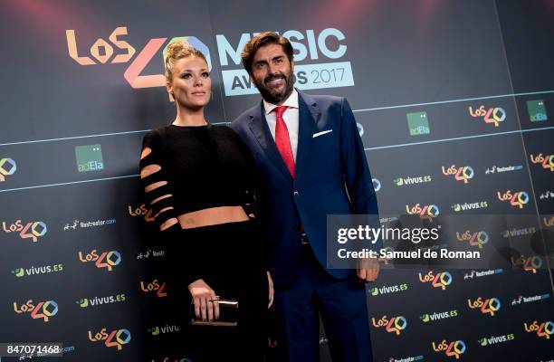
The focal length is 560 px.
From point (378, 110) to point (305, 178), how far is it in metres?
1.44

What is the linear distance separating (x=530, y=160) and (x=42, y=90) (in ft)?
10.7

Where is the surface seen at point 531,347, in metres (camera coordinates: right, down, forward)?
(1.73, 1.13, 3.82)

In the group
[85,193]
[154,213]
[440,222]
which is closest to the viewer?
[154,213]

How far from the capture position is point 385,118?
12.5 feet

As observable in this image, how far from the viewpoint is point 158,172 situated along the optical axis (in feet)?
8.13

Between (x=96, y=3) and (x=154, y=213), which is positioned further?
(x=96, y=3)

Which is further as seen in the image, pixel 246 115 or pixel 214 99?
pixel 214 99

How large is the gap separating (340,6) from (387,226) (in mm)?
1523

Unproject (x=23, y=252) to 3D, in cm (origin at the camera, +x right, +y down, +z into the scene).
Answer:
(-139, 40, 309)

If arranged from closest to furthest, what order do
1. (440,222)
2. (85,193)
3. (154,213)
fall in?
(154,213) → (85,193) → (440,222)

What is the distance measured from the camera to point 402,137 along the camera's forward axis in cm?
381

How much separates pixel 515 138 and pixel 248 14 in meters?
2.07

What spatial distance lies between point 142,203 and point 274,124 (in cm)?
101

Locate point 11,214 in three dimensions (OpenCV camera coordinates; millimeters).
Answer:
(-1461, 187, 3100)

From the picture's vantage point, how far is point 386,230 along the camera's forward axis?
12.2 feet

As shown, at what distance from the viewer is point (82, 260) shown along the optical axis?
317 cm

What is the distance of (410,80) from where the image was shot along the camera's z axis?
3.89m

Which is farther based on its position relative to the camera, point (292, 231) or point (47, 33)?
point (47, 33)

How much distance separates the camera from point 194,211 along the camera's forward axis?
2477 millimetres

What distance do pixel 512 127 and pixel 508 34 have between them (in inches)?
26.9

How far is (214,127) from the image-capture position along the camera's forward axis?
2711 millimetres

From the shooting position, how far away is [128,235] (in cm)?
323
